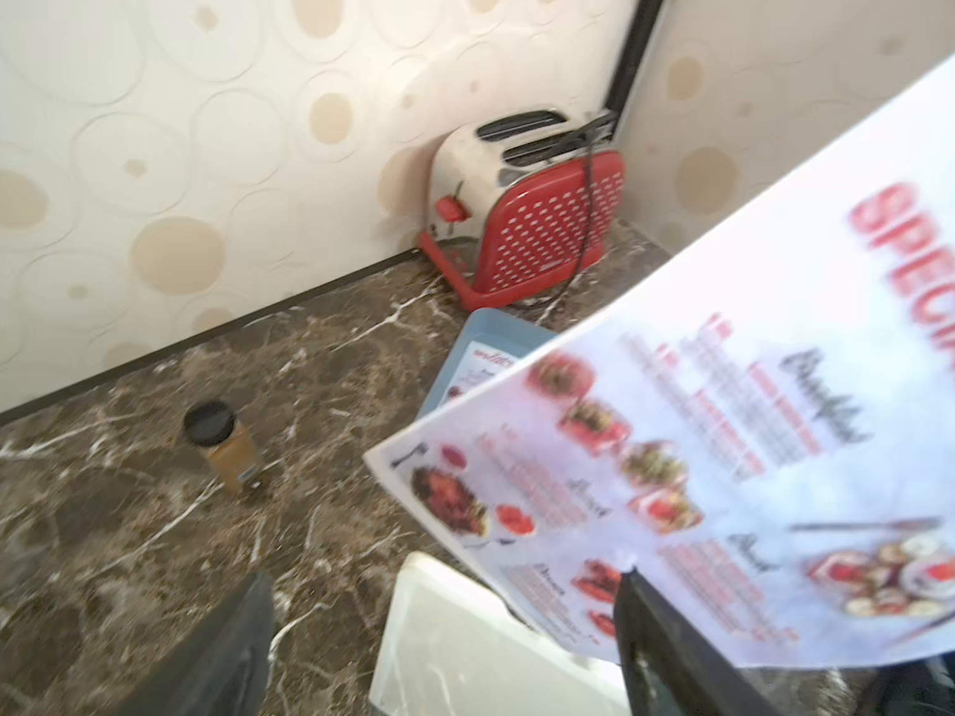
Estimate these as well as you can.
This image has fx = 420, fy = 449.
In this photo, which edge of the menu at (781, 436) faces toward the spice jar: right or left?
left
Which side of the menu would I tap, right or left as seen in the image, to move it farther from the spice jar?
left
For which would a laser rangefinder at the camera measure a shorter light flight time: the spice jar or the menu?
the menu
